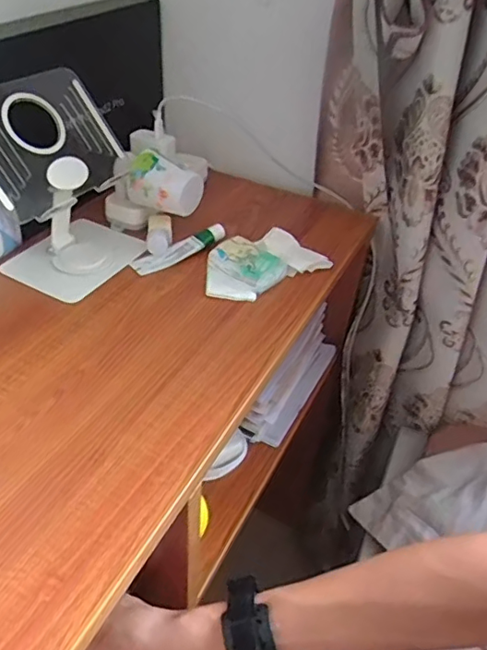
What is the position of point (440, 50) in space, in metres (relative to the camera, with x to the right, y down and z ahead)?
(0.206, -0.288, 0.577)

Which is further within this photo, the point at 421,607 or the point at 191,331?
the point at 191,331

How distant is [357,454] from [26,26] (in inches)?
30.89

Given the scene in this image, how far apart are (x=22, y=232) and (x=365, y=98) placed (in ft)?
1.341

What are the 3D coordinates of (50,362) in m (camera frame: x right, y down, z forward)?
(-0.169, 0.033, 0.476)

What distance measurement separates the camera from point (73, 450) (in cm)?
41.2

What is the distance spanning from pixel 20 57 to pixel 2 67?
28mm

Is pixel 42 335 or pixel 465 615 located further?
pixel 42 335

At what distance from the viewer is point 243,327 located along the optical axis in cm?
53.7

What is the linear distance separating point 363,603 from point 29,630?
0.724 feet

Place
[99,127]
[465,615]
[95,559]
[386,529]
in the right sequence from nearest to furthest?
[95,559] → [465,615] → [99,127] → [386,529]

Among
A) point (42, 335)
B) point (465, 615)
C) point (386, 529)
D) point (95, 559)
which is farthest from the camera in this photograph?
point (386, 529)

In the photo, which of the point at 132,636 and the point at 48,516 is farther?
the point at 132,636

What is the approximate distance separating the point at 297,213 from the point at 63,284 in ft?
1.041

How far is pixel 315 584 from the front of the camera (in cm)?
41.3

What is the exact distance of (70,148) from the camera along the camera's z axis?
553 millimetres

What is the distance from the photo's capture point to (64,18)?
704 millimetres

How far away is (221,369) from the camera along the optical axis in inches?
19.09

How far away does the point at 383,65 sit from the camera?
57.2cm

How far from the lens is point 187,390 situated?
467 mm

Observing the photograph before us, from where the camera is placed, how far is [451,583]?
38.5 centimetres

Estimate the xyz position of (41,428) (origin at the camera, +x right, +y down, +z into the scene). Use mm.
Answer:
(-156, 80, 423)

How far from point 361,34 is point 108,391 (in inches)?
16.73
